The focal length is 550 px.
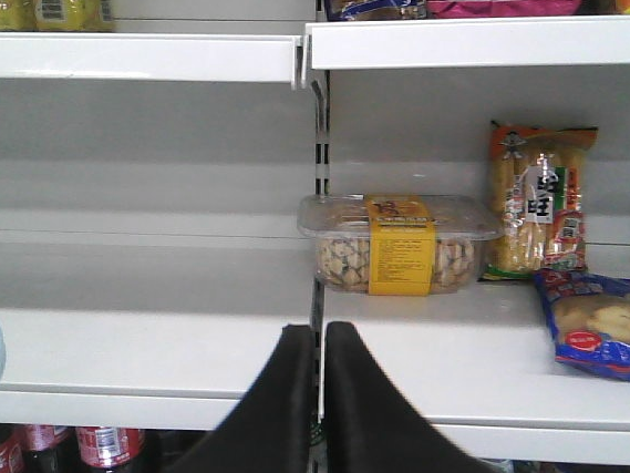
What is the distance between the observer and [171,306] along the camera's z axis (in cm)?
63.9

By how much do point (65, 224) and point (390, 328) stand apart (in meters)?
0.517

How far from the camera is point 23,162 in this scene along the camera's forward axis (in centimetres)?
78.7

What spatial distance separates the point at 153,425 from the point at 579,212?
0.541 metres

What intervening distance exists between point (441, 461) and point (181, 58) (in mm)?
362

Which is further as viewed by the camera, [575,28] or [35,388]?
[35,388]

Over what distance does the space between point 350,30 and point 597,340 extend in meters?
0.350

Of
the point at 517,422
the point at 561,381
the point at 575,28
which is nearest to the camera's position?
the point at 575,28

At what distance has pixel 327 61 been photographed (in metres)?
0.360

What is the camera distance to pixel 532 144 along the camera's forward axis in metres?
0.683

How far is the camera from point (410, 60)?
0.357 metres

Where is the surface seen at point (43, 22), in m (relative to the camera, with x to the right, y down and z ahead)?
(-0.290, -0.229, 0.585)

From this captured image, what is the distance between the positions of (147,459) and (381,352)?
0.327 m

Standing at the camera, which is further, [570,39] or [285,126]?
[285,126]

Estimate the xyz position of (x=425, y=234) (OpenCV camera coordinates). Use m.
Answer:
(0.124, -0.002, 0.606)

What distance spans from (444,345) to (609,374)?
0.477 feet

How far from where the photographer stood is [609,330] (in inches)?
19.88

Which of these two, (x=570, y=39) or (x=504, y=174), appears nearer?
(x=570, y=39)

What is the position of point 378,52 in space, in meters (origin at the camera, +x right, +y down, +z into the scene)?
(0.042, -0.121, 0.359)

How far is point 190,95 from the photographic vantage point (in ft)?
2.424

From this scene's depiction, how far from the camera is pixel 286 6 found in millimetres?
689

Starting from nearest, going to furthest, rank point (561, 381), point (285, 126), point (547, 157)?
point (561, 381) → point (547, 157) → point (285, 126)

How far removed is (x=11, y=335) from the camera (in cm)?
58.4
